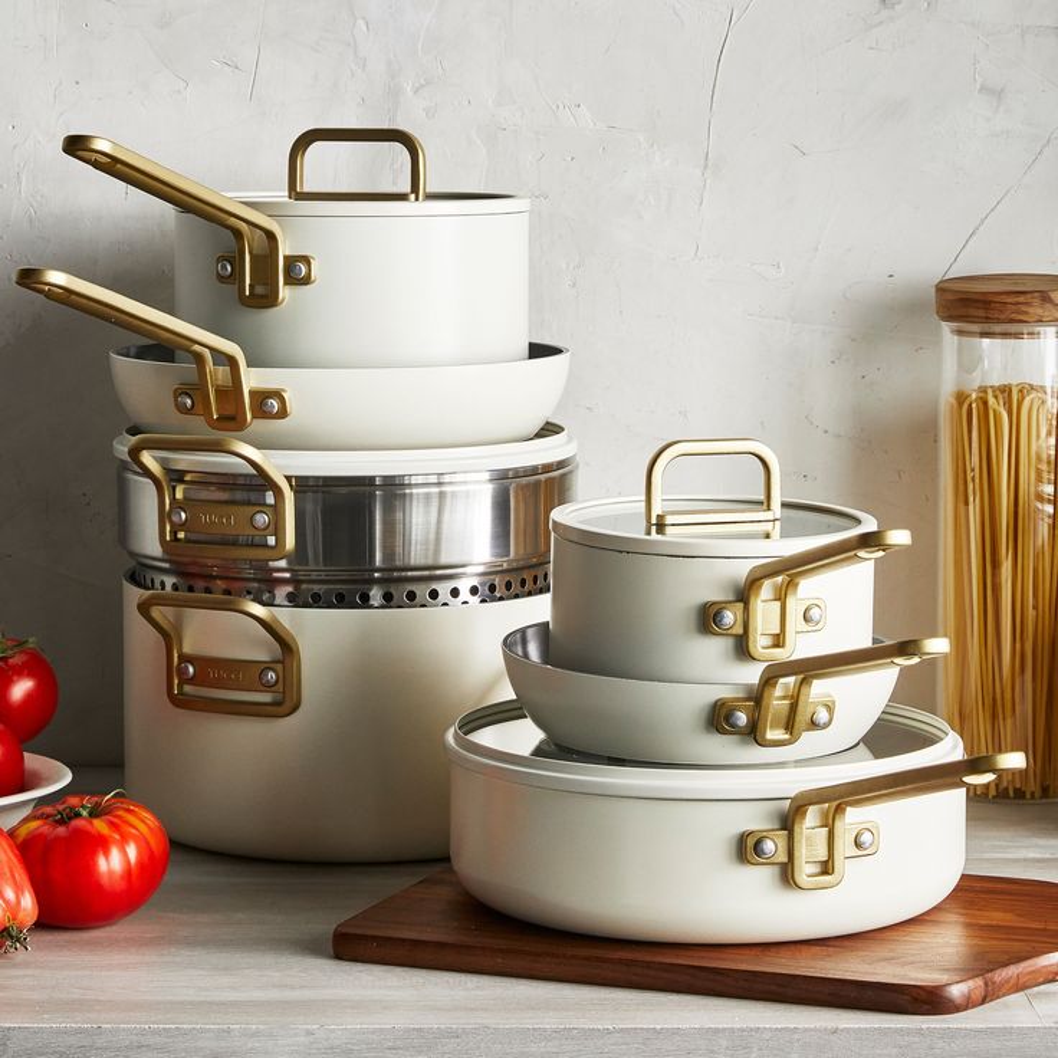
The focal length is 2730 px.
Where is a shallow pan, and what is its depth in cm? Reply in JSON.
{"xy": [713, 833], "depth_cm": 137.6}
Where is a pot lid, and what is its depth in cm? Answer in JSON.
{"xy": [686, 782], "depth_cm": 137.4}
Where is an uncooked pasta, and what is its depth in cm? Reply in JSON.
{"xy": [1002, 578], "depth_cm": 170.8}
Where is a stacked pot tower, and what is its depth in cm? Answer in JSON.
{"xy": [322, 503], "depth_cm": 154.7}
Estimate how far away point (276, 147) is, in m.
1.795
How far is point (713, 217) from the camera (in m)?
1.803
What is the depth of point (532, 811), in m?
1.402
